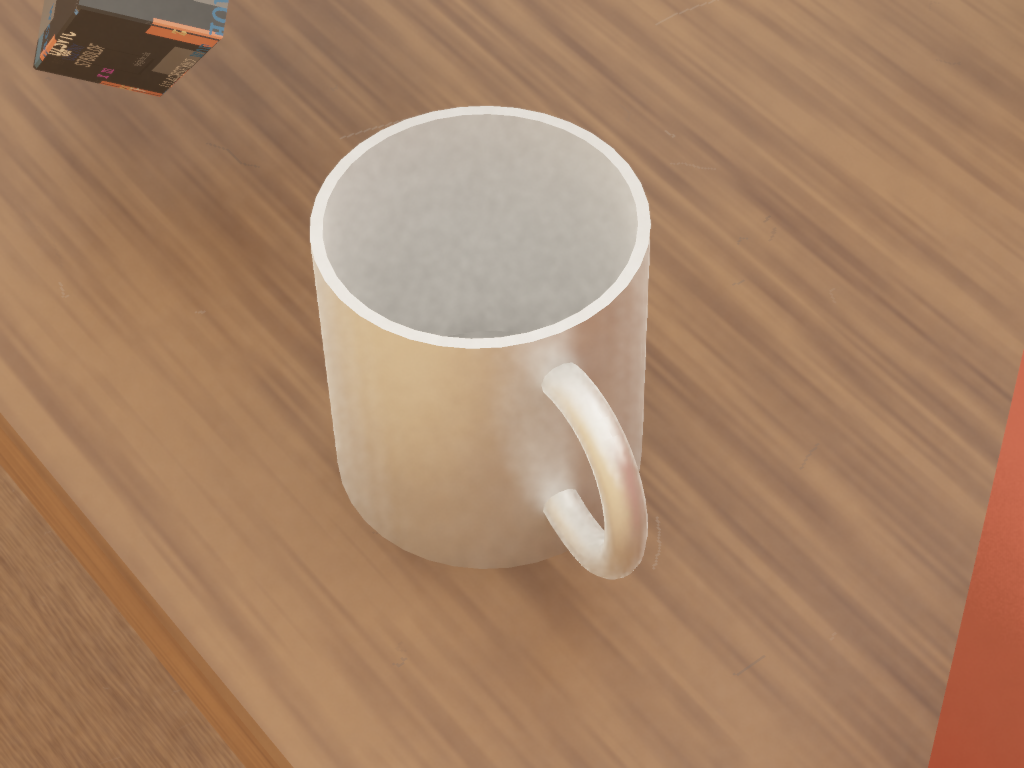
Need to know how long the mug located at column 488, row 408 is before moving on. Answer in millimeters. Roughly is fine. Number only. 116
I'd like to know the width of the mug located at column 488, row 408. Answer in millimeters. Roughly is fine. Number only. 78
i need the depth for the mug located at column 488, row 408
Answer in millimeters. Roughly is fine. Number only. 527
